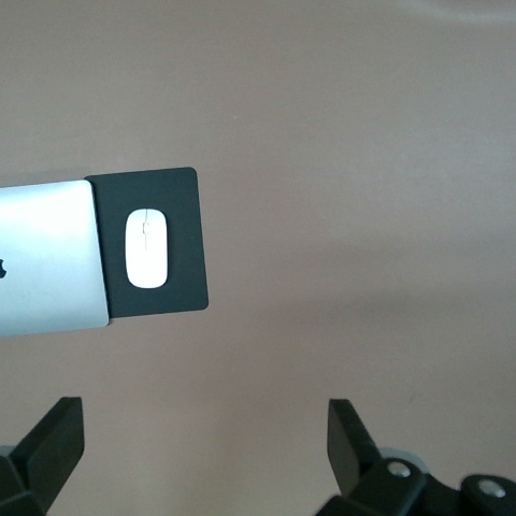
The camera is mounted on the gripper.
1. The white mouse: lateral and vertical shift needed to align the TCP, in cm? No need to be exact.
11 centimetres left, 7 centimetres up
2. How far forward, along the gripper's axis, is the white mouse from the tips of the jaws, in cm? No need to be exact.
43 centimetres
